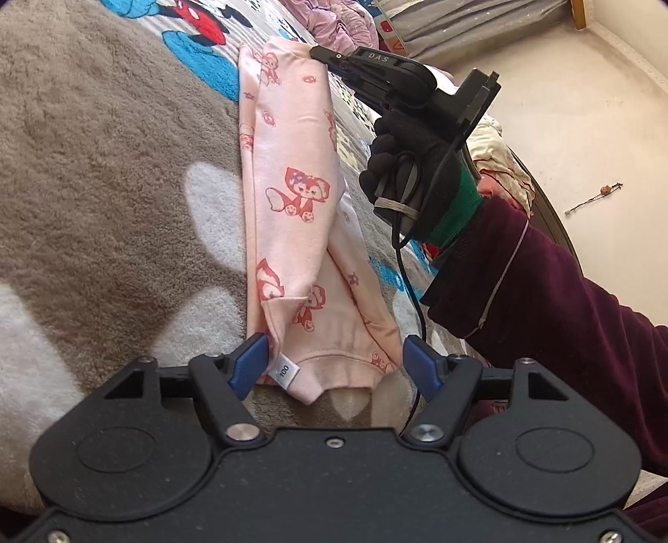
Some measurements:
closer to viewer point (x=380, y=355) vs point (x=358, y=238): point (x=380, y=355)
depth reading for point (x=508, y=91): 151.4 centimetres
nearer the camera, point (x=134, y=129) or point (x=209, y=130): point (x=134, y=129)
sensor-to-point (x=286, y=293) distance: 16.5 centimetres
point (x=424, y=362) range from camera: 10.8 centimetres
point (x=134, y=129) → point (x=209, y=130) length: 6.5 centimetres
